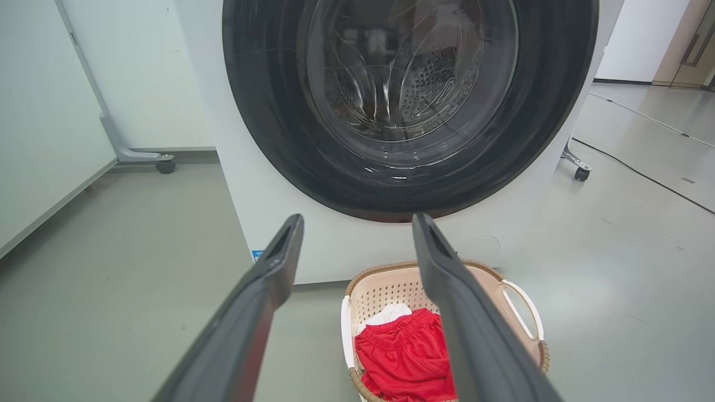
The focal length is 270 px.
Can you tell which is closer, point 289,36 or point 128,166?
point 289,36

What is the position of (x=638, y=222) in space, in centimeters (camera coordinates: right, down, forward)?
(97.4, 3.2, 90.2)

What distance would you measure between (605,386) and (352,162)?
0.624 metres

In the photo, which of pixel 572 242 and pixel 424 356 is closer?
pixel 424 356

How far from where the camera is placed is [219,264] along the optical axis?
72.9 cm

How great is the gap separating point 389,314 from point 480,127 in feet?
1.254

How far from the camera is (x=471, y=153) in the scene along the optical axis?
1.516ft

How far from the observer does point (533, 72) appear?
39.0cm

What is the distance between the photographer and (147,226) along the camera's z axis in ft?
2.757

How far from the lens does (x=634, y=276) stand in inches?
27.79

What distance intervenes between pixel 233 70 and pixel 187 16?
8.2 centimetres

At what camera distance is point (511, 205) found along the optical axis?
0.541m

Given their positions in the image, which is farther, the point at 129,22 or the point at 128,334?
the point at 129,22

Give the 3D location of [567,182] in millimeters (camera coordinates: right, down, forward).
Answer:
(873, -130, 1112)

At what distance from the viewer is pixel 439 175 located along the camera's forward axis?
0.469 m

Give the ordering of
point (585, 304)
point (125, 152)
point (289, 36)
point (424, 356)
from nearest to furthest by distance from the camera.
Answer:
point (289, 36) < point (424, 356) < point (585, 304) < point (125, 152)

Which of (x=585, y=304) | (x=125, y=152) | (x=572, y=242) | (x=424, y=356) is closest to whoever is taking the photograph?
(x=424, y=356)

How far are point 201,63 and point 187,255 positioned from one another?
56.8 centimetres

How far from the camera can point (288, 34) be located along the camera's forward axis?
340 mm

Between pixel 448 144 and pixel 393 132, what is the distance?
9.8 cm

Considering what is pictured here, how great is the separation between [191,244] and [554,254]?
1.046 metres

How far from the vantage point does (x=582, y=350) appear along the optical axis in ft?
1.763

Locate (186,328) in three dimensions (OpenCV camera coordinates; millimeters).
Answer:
(-371, 249, 577)
